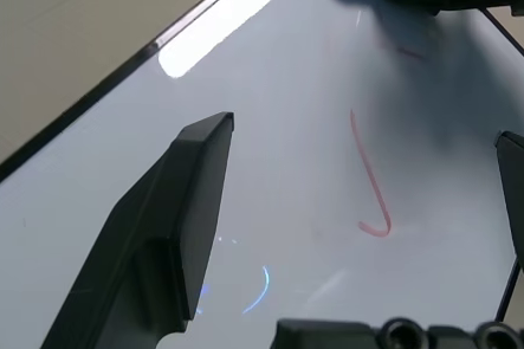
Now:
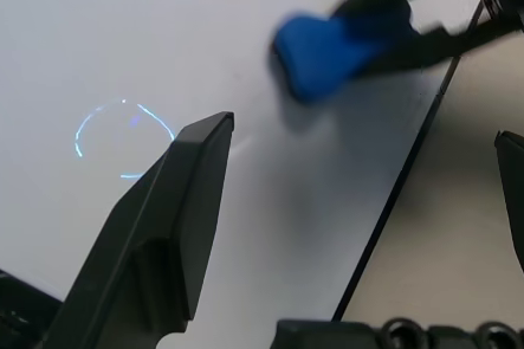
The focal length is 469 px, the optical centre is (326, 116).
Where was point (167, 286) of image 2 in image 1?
on the gripper
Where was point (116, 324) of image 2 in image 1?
on the gripper
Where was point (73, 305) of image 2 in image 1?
on the gripper
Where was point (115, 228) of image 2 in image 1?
on the gripper
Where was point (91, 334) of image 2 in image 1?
on the gripper
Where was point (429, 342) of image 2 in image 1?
on the gripper
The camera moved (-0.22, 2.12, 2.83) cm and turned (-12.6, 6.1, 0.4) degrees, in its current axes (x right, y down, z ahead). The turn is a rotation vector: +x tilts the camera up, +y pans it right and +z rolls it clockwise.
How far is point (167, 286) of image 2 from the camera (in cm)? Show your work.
In image 1: it moves with the camera, so can't triangulate
Depth by eye: about 8.2 cm
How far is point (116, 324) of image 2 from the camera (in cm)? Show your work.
In image 1: it moves with the camera, so can't triangulate
Depth by eye: about 6.7 cm
